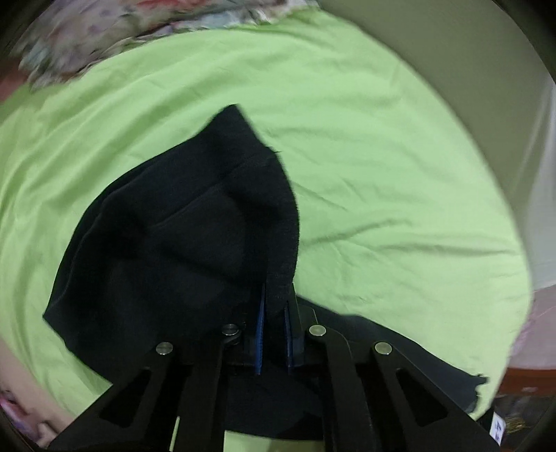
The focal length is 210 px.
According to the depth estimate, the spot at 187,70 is 0.201 metres from the camera.
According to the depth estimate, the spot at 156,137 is 0.190 metres from the camera.
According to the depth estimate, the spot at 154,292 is 0.155 metres from the camera.
